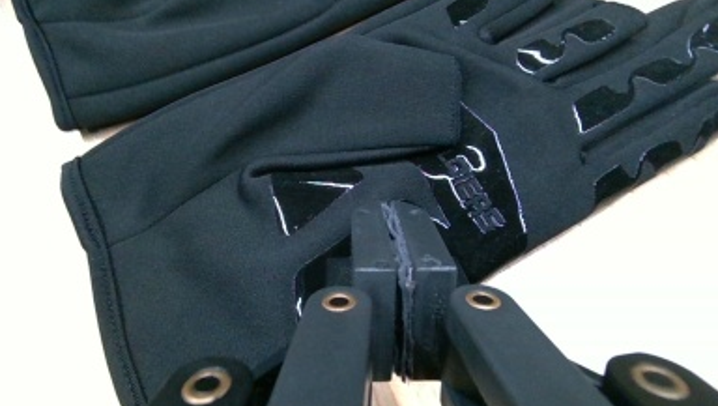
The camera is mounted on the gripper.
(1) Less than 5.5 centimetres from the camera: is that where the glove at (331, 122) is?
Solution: nope
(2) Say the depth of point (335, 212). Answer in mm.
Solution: Relative to the camera, point (335, 212) sits at a depth of 113 millimetres.
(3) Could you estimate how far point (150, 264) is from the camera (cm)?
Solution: The estimated depth of point (150, 264) from the camera is 11.4 centimetres.
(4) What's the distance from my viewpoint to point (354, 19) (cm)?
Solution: Looking through the camera, point (354, 19) is about 17.1 centimetres away.
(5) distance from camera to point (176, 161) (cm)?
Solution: Measured from the camera, point (176, 161) is 12.4 centimetres away.
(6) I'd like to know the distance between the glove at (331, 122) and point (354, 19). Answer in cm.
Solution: As the crow flies, the glove at (331, 122) to point (354, 19) is 6.8 centimetres.
